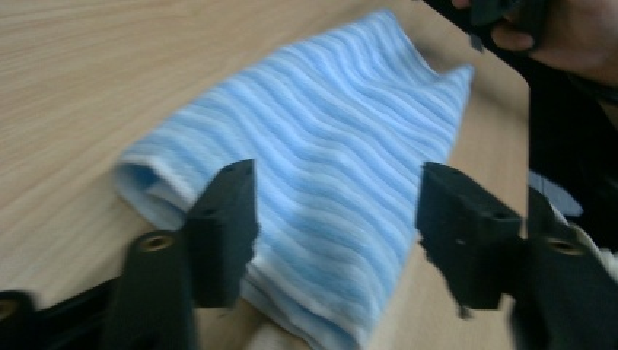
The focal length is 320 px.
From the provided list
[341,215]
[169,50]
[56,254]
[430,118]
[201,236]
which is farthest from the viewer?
[430,118]

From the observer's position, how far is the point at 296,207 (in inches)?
6.22

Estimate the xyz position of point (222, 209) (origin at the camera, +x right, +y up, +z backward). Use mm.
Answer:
(-20, -8, -74)

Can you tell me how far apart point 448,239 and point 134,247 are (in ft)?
0.250

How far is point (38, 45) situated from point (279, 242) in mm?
166

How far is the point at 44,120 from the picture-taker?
0.147 meters

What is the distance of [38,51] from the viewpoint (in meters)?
0.166

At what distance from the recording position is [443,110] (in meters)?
0.259

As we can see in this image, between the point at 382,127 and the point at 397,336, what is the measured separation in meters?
0.129

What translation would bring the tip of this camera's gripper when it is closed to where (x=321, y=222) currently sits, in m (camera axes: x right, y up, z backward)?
(-0.004, -0.015, -0.041)

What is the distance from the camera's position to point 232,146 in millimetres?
153

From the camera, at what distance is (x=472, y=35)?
46.4 cm

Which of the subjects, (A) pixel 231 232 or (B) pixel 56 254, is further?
(B) pixel 56 254

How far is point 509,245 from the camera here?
71mm

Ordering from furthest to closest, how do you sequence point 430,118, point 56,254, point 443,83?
point 443,83 → point 430,118 → point 56,254

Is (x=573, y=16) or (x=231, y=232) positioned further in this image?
(x=573, y=16)

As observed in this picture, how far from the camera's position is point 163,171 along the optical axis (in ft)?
0.385

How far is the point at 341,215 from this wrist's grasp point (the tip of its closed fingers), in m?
0.047

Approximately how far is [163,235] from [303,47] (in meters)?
0.188

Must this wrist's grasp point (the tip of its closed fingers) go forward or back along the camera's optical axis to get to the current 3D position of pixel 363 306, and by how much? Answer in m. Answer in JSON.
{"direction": "forward", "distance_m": 0.022}

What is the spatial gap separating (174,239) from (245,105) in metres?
0.115

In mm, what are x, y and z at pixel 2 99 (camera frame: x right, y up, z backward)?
(-141, 35, -144)

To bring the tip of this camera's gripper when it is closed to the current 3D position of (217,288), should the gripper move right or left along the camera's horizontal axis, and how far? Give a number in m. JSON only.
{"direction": "left", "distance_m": 0.031}

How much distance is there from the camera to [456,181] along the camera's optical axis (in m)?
0.089

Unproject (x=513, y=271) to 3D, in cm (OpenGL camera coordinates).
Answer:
(4.7, -2.2, -7.2)

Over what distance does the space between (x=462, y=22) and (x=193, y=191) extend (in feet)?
1.727

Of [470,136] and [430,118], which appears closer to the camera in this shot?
[430,118]
